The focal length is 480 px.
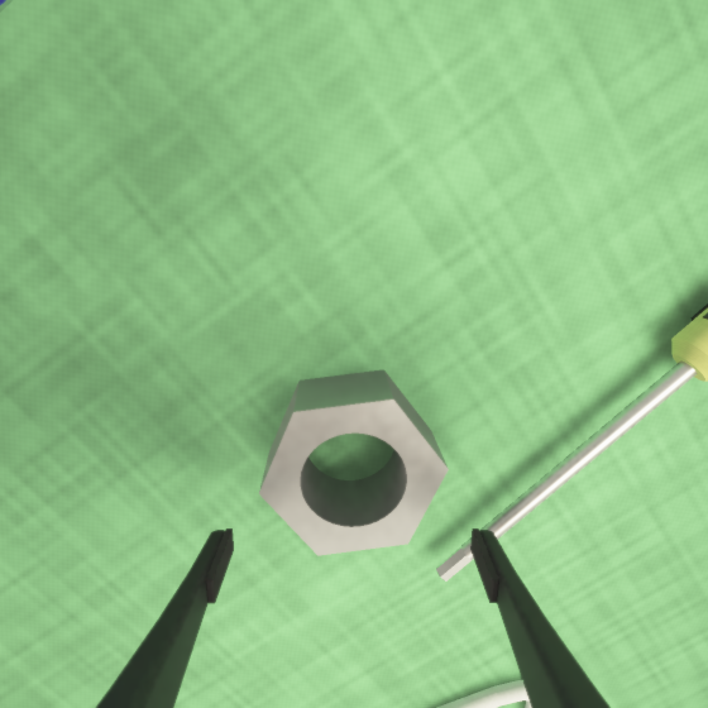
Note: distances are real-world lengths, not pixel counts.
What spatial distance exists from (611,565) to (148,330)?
0.494 ft

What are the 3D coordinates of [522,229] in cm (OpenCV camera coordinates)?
(4.1, -3.0, 11.7)

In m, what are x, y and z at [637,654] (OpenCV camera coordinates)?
(0.094, 0.099, 0.160)

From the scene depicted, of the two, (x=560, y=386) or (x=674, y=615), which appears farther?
(x=674, y=615)

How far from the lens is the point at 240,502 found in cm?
13.6

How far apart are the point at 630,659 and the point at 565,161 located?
0.523 feet

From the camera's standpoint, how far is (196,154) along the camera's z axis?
10.9cm

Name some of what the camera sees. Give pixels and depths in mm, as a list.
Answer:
- screwdriver (688, 366): 119 mm
- nut (363, 501): 125 mm

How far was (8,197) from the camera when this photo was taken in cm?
11.0

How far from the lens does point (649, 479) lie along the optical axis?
14.0 cm

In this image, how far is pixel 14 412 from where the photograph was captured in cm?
12.5

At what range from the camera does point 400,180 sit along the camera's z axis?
0.369 ft

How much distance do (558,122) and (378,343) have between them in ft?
0.216

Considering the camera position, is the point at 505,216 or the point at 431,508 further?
the point at 431,508

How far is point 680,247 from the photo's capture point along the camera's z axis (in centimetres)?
12.0

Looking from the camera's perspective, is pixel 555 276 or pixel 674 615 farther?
pixel 674 615

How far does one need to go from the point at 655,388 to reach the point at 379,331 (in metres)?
0.070

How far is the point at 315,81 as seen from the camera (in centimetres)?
10.6
